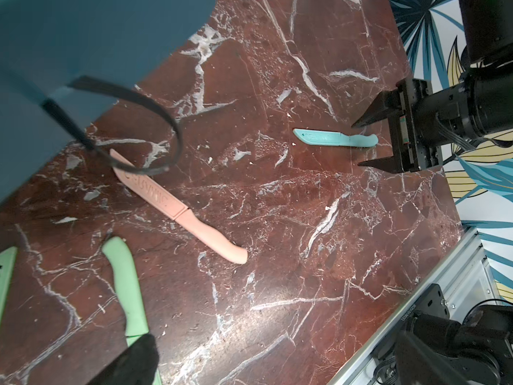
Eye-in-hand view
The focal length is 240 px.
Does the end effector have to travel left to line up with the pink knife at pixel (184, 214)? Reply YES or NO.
YES

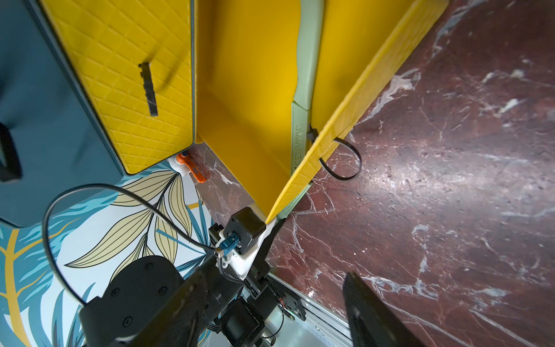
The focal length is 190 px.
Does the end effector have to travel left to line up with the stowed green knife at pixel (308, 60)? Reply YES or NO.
NO

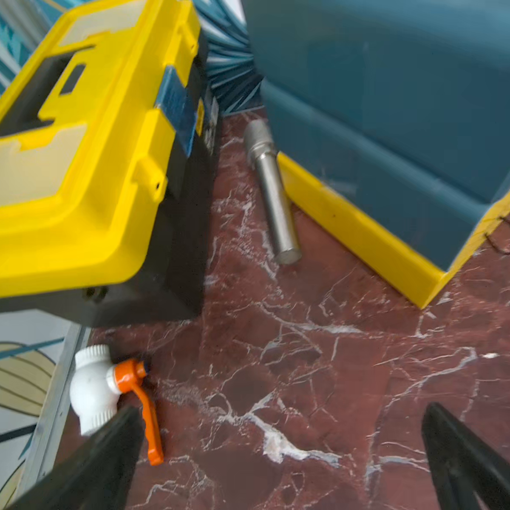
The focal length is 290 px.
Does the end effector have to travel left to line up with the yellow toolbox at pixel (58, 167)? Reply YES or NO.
YES

